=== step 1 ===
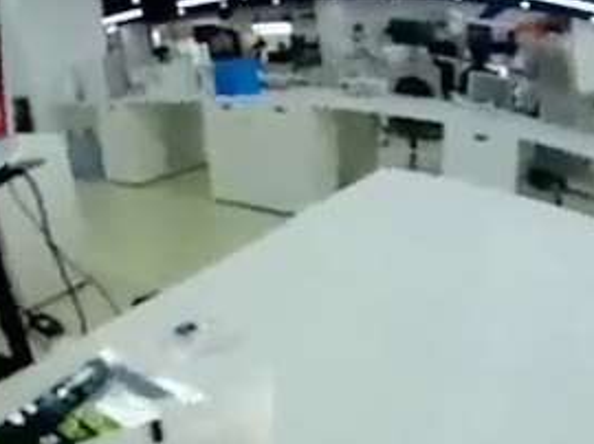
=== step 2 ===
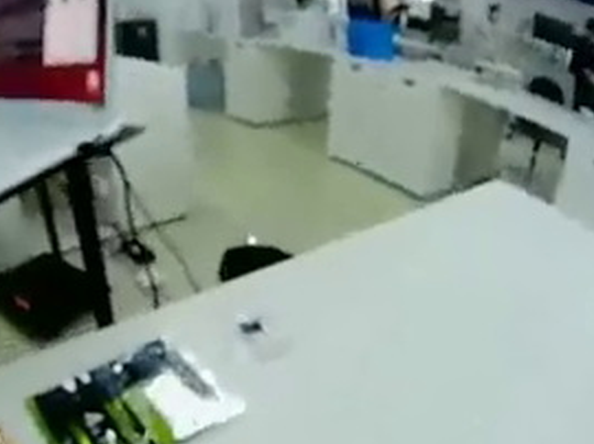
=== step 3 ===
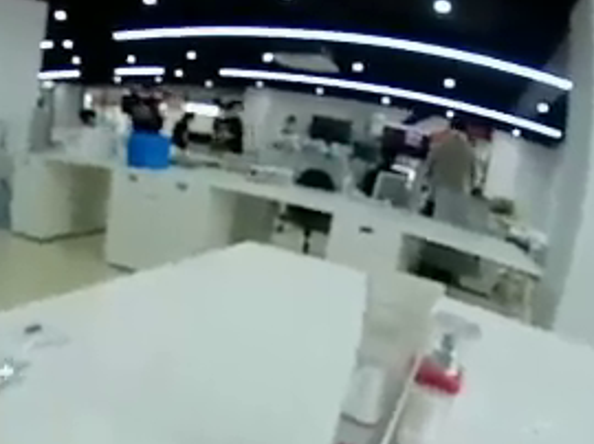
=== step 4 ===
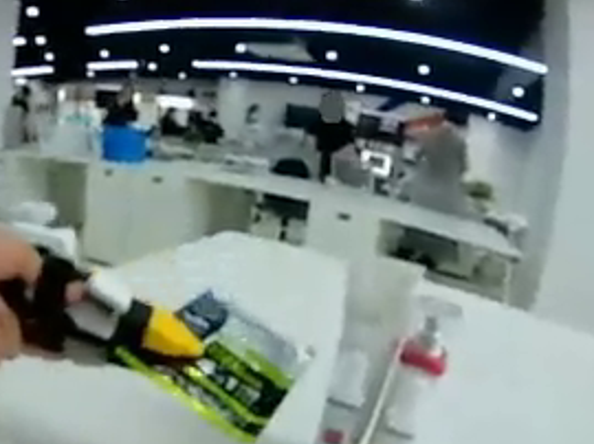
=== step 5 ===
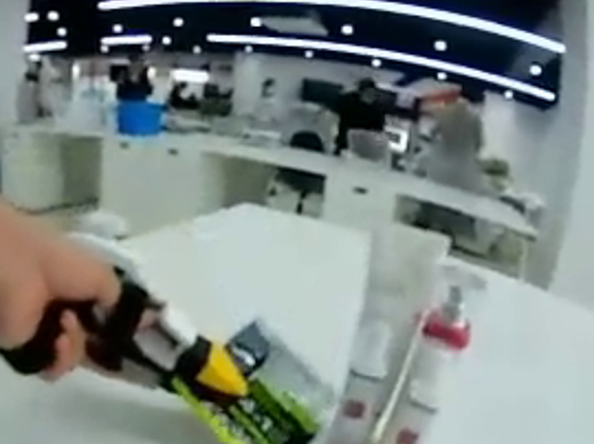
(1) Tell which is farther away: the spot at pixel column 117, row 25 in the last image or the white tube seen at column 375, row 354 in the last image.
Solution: spot at pixel column 117, row 25 in the last image
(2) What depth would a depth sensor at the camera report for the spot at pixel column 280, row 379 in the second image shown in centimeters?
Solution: 40.0
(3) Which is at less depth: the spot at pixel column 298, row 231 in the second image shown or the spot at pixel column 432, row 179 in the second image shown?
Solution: spot at pixel column 298, row 231 in the second image shown
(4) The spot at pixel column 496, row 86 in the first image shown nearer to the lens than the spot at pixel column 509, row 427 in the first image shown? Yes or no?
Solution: no
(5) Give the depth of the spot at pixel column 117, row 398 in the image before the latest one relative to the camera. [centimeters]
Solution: 39.1
